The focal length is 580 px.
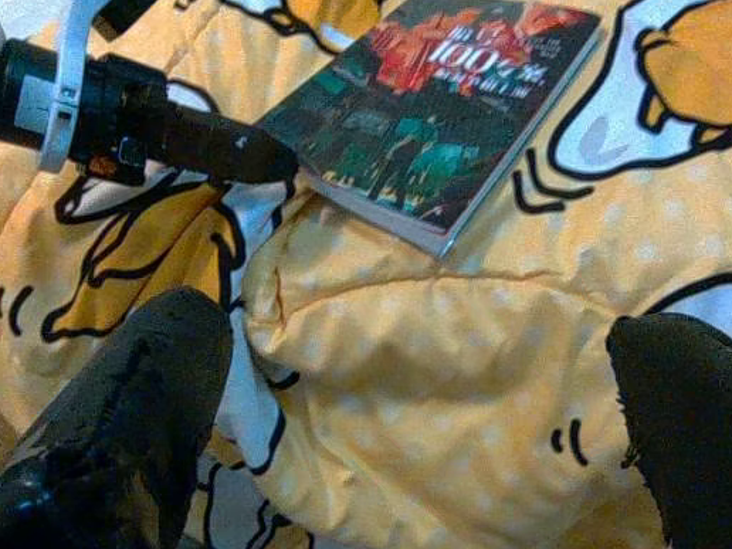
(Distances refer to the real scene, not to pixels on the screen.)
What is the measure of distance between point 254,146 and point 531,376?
188 mm

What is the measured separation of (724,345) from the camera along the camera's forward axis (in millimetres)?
81

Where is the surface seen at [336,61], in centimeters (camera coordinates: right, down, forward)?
(-2.0, -14.6, 39.6)

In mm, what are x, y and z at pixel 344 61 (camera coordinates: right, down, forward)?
(-15, -146, 394)

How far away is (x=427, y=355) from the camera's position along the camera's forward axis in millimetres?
312

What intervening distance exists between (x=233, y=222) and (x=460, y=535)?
235 millimetres

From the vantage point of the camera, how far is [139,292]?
344mm

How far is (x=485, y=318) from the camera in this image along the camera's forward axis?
305mm

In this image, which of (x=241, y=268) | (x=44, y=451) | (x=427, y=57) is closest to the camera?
(x=44, y=451)

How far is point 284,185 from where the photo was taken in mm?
329

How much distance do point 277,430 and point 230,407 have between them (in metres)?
0.033

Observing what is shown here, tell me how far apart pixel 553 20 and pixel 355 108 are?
0.474 feet

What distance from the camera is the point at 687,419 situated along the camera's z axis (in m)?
0.080

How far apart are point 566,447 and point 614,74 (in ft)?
0.731

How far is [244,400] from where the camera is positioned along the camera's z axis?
13.18 inches

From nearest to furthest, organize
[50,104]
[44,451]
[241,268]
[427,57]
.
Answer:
[44,451] < [50,104] < [241,268] < [427,57]

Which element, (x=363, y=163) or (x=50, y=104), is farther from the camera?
(x=363, y=163)

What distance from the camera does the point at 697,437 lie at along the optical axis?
0.077 meters

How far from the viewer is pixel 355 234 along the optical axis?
1.066 ft

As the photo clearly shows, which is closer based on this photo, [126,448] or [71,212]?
[126,448]

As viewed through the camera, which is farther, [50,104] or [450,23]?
[450,23]

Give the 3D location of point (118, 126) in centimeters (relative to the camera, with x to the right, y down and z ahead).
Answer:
(-12.2, -7.2, 28.4)
